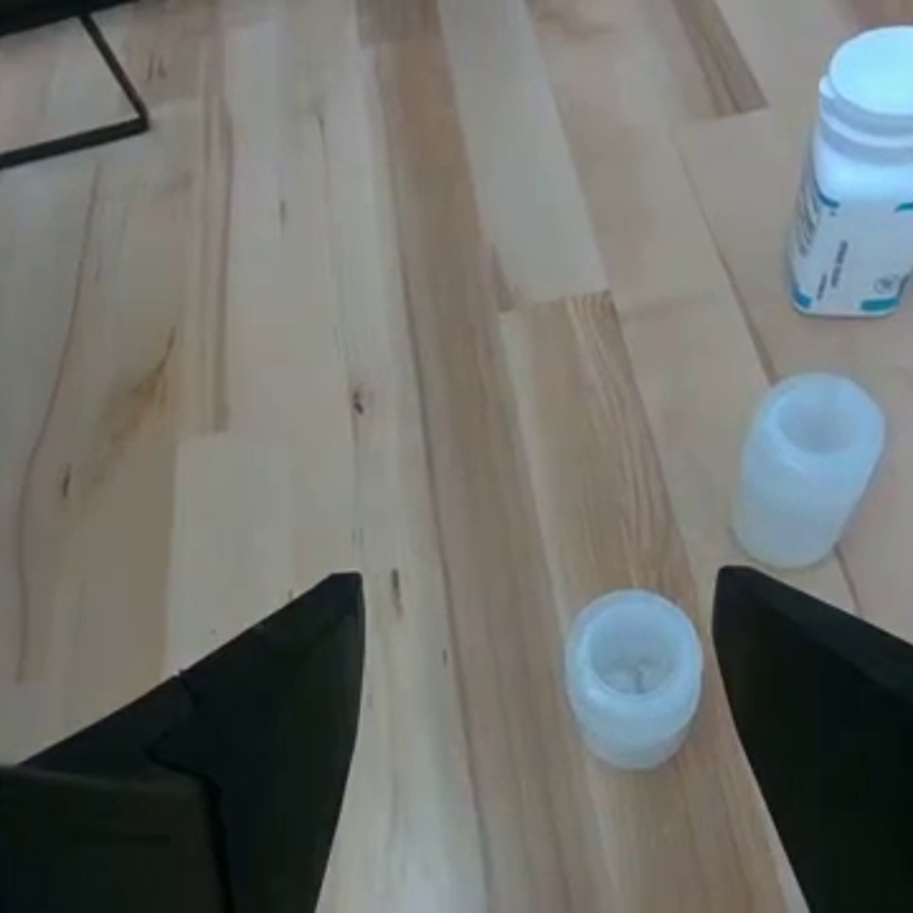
The small translucent bottle at (x=812, y=452) right of the gripper?
Yes
how much further forward from the gripper tips to the labelled white bottle at (x=901, y=74)
Use a full sentence.
The forward offset of the labelled white bottle at (x=901, y=74) from the gripper's fingertips along the gripper's axis is 15.9 cm.
What's the forward offset of the small translucent bottle at (x=812, y=452) from the fingertips along the tool axis? Use a full sentence.
The remaining forward travel before the fingers are even with the small translucent bottle at (x=812, y=452) is 9.8 cm.
How far left or right of the fingertips is the labelled white bottle at (x=901, y=74)? Use a full sentence.
With respect to the gripper tips, the lateral displacement of the labelled white bottle at (x=901, y=74) is 11.4 cm to the right.
How much do I need to move up or down, in my own frame, to center the gripper on the labelled white bottle at (x=901, y=74)? Use a full sentence.
In the gripper's frame, the labelled white bottle at (x=901, y=74)'s up/down displacement from the approach line is 8.1 cm up.
